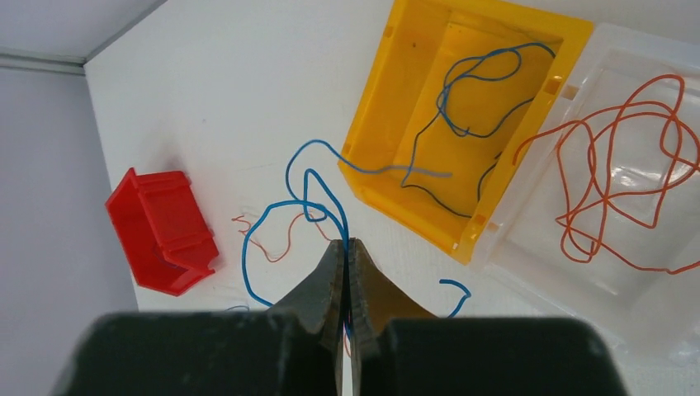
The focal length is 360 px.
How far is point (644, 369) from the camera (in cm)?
25.7
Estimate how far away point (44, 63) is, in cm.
67.2
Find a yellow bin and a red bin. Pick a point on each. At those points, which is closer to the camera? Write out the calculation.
Yellow bin: pixel (441, 32), depth ~ 28.7 cm
Red bin: pixel (166, 237), depth ~ 47.8 cm
Compare the depths: 28.7 < 47.8
Answer: yellow bin
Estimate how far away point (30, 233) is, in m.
0.65
